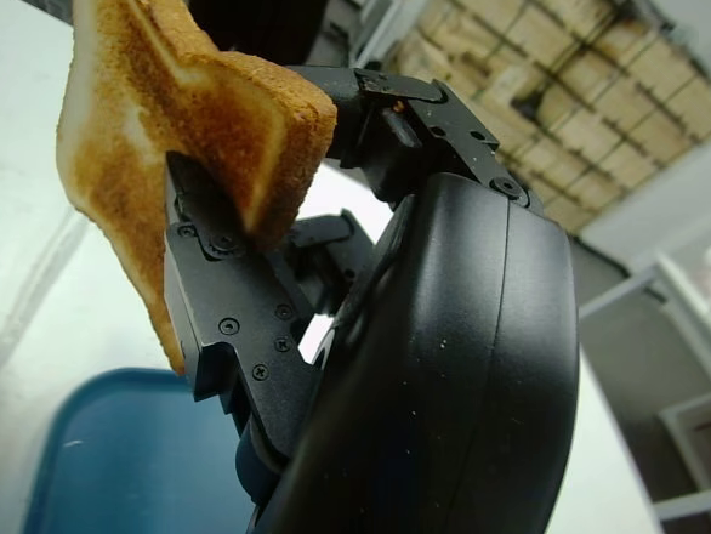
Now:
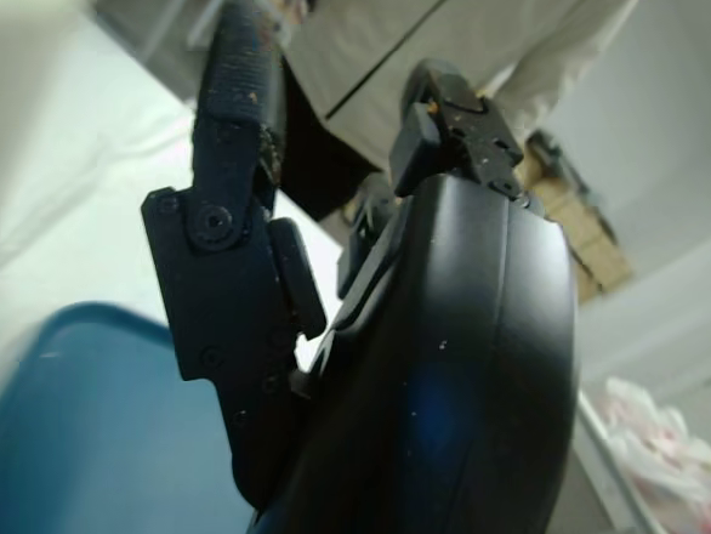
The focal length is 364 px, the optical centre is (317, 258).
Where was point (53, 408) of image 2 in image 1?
[87, 494]
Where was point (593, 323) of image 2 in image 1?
[689, 183]
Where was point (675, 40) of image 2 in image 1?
out of view
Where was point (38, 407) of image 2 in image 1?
[71, 499]
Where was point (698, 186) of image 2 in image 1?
out of view
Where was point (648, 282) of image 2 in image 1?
out of view
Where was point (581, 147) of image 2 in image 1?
out of view
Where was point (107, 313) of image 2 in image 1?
[119, 378]
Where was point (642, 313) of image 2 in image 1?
out of view
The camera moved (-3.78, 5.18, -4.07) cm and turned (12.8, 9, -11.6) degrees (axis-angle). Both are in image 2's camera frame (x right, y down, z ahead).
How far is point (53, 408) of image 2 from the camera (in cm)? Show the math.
Same point in image 1: (87, 494)
Lens distortion: small
Without the rotation = (87, 494) rotated by (-12.8, -9, 11.6) degrees = (-136, 601)
Disparity in y = 601 − 408 = 193 px
Pixels from centre = 601 − 258 = 343 px
Depth = (focal length × move down − pixels from centre × move ahead) / disparity = (364 × 5.18 − 343 × (-4.07)) / 193 = (1885.52 − (-1396.01)) / 193 = 3281.53 / 193 = 17.0 cm
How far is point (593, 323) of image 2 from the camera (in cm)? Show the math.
Same point in image 1: (689, 183)
Lens distortion: too large to triangulate
Depth by eye ≈ 327.9 cm
